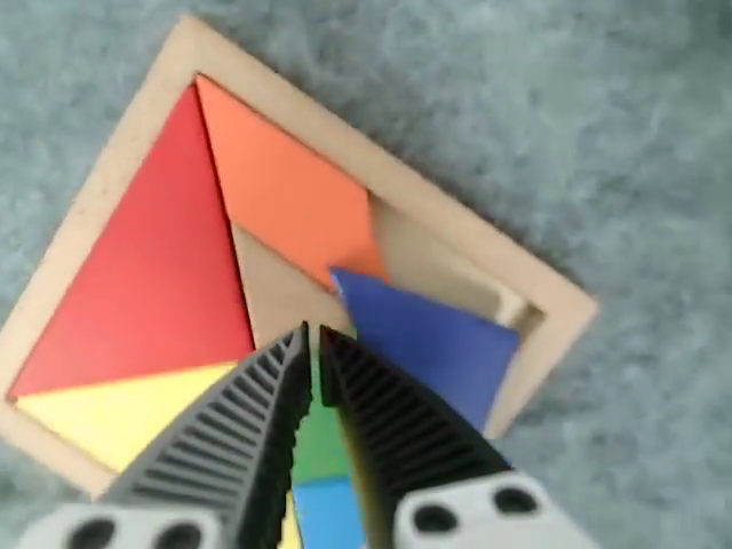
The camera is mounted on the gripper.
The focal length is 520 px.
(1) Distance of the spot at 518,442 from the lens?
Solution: approximately 14.1 centimeters
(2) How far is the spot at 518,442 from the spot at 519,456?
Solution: approximately 0.4 centimeters
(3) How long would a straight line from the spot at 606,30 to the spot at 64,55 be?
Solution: approximately 13.7 centimeters
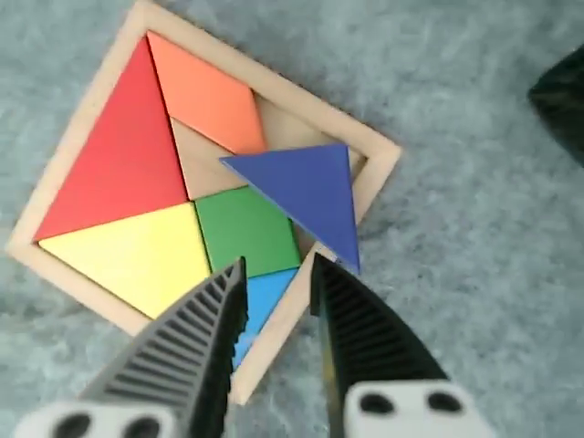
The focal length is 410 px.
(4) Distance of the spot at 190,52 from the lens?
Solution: approximately 16.7 centimeters
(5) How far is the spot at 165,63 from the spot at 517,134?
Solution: approximately 14.2 centimeters
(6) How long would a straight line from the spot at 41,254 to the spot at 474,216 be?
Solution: approximately 18.0 centimeters
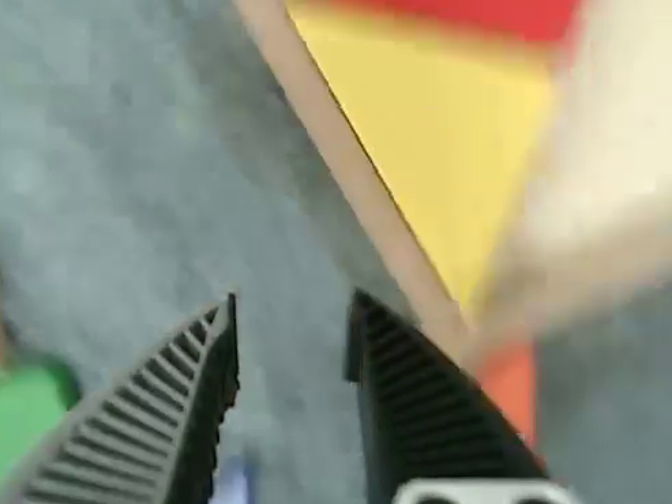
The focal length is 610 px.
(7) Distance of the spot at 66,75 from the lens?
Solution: approximately 15.7 centimeters
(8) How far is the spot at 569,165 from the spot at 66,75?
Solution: approximately 13.3 centimeters
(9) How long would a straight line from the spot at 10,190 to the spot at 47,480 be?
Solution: approximately 10.7 centimeters
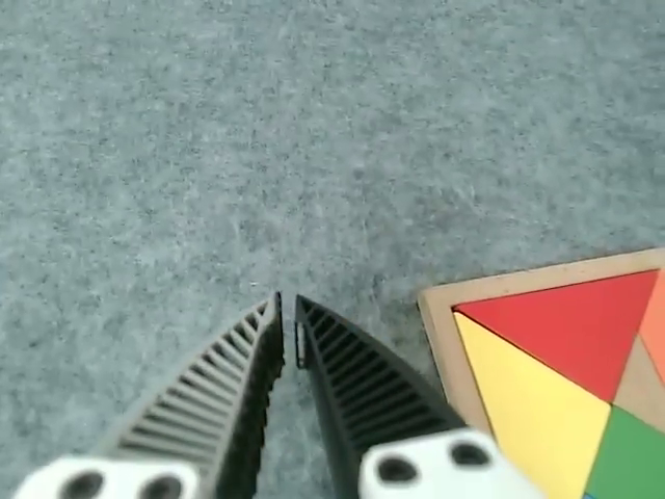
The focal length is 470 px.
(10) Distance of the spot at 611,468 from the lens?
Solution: approximately 17.3 centimeters
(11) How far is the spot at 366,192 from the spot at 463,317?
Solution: approximately 7.4 centimeters
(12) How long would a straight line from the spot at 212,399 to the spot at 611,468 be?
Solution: approximately 16.0 centimeters
